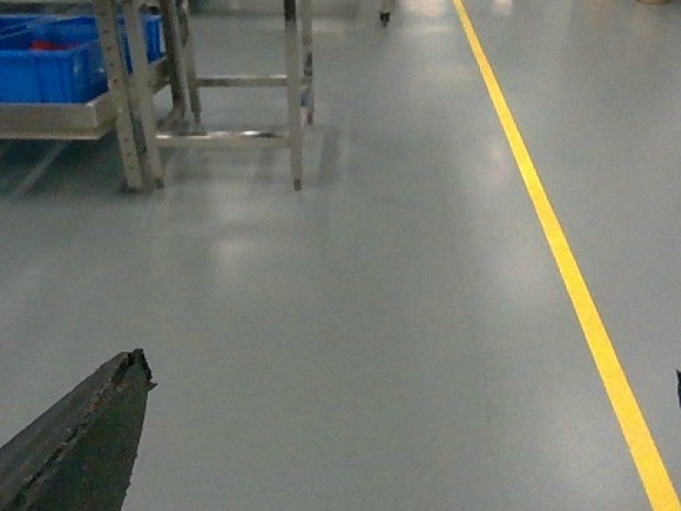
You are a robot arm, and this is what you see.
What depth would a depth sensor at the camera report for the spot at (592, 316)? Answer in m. 1.67 m.
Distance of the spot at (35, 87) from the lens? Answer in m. 1.91 m.
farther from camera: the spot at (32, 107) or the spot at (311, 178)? The spot at (311, 178).
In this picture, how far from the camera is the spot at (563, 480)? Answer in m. 1.27 m.
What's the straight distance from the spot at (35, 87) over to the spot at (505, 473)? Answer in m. 1.62 m.
